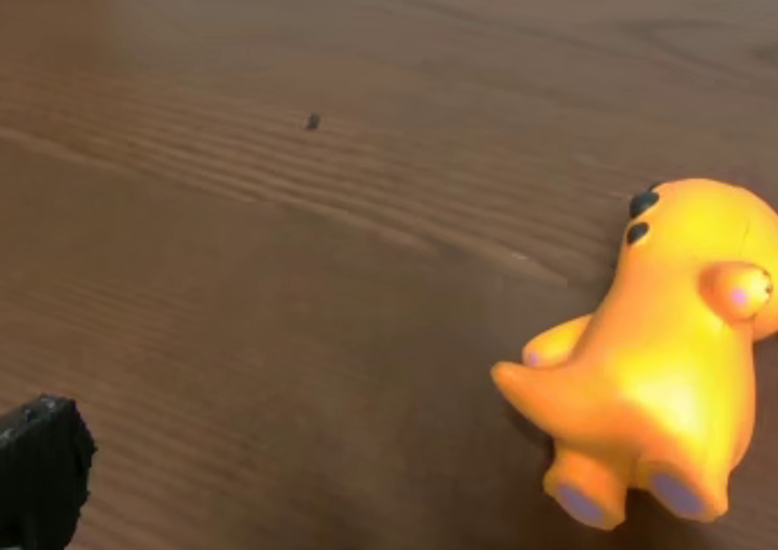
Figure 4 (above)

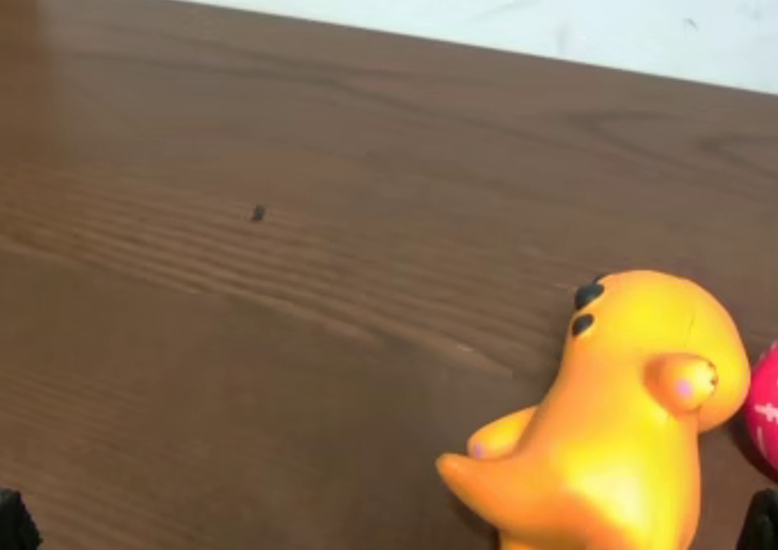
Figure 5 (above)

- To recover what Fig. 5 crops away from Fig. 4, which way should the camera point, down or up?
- down
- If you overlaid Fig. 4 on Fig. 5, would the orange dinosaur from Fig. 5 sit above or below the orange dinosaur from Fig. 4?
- below
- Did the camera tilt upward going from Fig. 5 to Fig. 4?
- no
